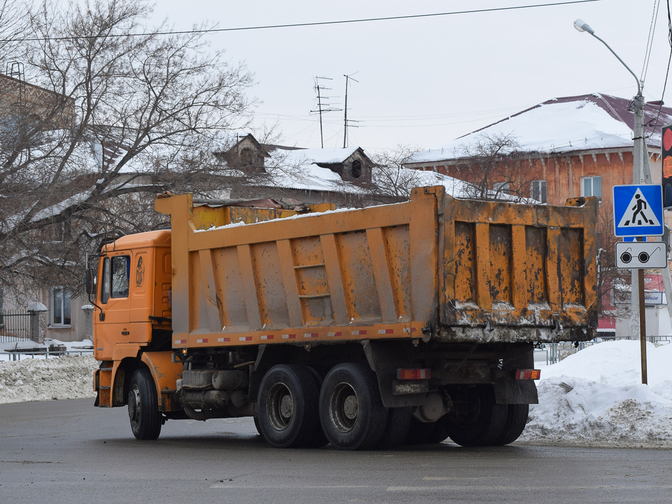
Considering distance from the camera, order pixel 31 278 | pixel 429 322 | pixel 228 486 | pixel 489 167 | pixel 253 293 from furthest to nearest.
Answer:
pixel 489 167
pixel 31 278
pixel 253 293
pixel 429 322
pixel 228 486

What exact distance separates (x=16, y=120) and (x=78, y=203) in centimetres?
377

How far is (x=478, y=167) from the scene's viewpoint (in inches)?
1964

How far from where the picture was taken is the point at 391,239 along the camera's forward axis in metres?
10.2

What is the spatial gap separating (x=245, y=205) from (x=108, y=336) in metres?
2.81

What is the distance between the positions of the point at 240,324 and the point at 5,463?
3.13m

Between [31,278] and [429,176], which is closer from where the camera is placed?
[31,278]

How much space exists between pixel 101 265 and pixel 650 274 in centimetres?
4345

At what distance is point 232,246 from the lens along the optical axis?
12.1 metres

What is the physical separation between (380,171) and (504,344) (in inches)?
1507

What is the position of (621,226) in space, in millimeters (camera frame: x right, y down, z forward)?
(3703, -330, 12931)

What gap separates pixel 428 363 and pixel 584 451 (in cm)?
186

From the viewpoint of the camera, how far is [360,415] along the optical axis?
10.3m

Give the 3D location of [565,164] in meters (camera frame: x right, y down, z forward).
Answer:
(12.76, -4.89, 55.60)

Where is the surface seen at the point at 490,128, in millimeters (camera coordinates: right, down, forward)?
(9703, -7711, 62534)

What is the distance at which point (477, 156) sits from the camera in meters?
49.8

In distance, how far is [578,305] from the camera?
10829 mm

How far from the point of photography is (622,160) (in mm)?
54317

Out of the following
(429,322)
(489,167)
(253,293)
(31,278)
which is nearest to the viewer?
(429,322)

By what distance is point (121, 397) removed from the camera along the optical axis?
1419 centimetres

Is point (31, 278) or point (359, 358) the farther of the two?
point (31, 278)

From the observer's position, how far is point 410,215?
393 inches

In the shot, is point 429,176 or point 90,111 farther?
point 429,176
